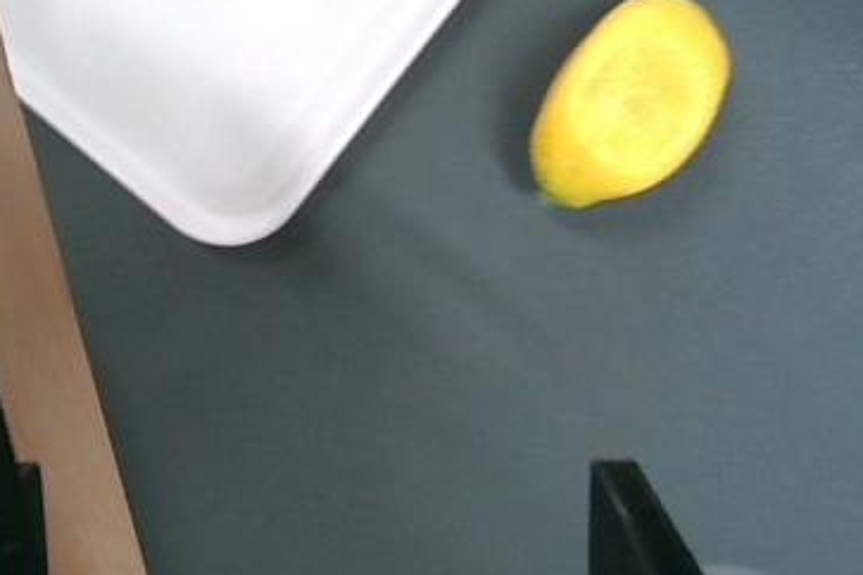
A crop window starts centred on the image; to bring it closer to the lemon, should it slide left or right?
Right
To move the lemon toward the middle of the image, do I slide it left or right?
Left
